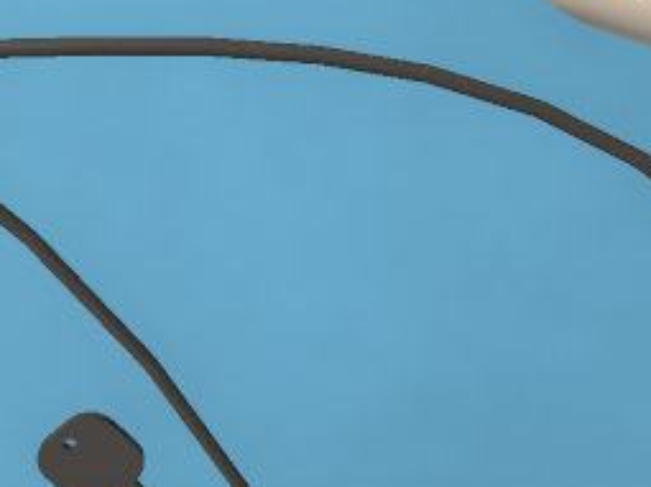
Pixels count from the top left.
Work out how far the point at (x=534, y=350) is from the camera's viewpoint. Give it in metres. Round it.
0.24
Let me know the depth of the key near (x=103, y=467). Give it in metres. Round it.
0.23
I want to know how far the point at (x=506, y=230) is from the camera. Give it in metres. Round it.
0.22
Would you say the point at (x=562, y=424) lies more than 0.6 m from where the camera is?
no
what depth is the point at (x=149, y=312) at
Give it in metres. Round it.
0.22
